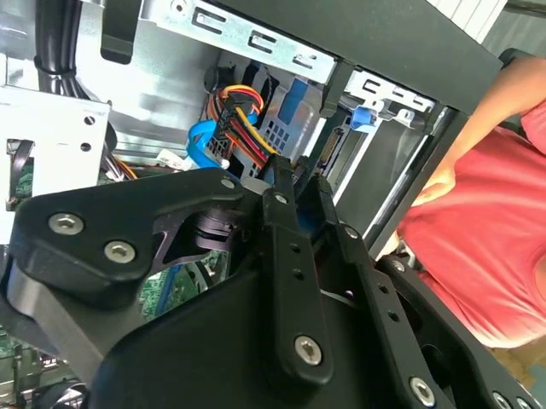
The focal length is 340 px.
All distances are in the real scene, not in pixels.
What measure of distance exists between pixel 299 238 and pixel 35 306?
64 mm

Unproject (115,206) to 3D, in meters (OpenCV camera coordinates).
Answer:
(-0.037, 0.001, 0.079)

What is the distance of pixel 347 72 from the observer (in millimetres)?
156

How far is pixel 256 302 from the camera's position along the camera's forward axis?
0.255ft

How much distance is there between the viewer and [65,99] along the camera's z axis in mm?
108

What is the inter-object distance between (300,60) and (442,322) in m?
0.108

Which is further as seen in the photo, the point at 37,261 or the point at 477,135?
the point at 477,135

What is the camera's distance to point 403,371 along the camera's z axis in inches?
2.61

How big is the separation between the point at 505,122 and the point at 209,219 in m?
0.825

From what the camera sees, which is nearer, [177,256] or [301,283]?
[301,283]

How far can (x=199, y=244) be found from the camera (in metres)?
0.106

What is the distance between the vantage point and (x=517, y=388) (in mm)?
81

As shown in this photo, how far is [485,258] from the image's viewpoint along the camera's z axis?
2.318ft

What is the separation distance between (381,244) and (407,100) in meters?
0.122

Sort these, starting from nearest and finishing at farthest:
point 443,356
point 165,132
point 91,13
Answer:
1. point 443,356
2. point 91,13
3. point 165,132

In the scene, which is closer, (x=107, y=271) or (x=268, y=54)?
(x=107, y=271)

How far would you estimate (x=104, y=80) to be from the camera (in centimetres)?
25.8

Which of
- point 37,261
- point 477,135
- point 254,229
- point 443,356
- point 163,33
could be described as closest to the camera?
point 37,261

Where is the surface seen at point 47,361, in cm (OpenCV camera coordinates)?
(-23.2, 16.5, 34.6)

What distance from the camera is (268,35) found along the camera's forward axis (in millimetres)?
124

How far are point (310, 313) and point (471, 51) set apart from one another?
19.0 cm

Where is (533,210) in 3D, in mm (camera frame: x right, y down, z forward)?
(504, 15, 643)

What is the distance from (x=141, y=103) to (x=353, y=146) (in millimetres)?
182
